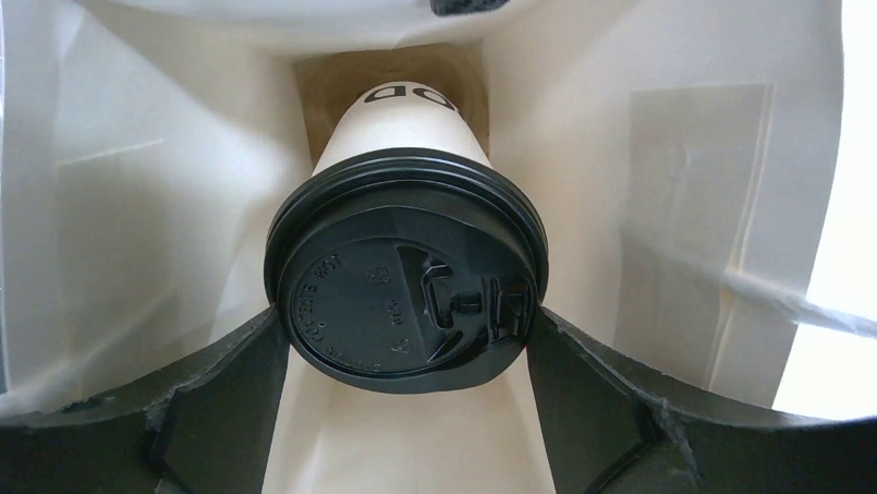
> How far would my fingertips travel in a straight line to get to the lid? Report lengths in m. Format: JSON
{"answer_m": 0.028}
